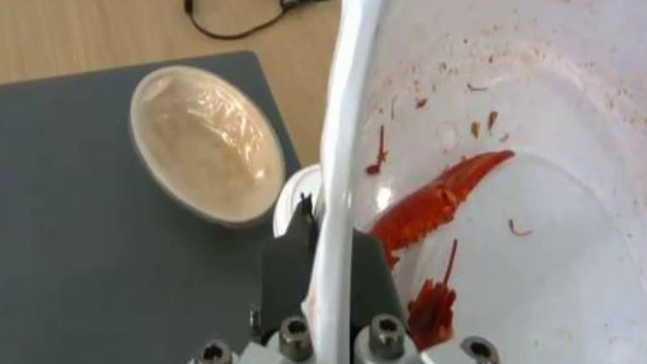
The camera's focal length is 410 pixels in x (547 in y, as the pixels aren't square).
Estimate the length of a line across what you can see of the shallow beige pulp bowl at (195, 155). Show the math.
Actual size ≈ 15.0 cm
Opposite edges: (165, 190), (247, 97)
Size in the image = √((247 − 165)² + (190 − 97)²) = 124 px
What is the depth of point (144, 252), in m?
0.50
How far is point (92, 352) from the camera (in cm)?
43.5
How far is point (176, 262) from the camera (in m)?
0.50
